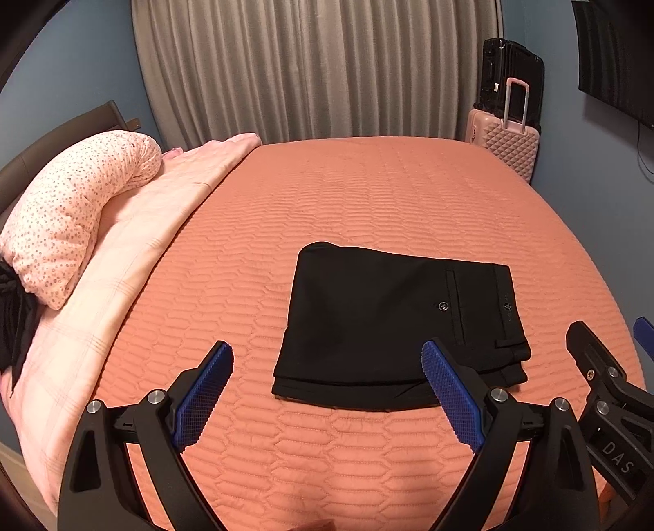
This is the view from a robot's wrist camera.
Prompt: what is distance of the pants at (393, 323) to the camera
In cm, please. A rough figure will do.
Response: 35 centimeters

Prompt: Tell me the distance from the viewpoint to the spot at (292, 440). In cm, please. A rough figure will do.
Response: 25 centimeters

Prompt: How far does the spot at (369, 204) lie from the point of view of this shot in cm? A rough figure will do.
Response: 60 centimeters

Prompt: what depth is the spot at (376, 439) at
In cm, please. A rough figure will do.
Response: 24 centimeters

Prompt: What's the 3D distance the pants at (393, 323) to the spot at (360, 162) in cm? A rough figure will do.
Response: 67 centimeters

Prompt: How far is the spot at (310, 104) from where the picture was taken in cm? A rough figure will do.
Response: 130 centimeters

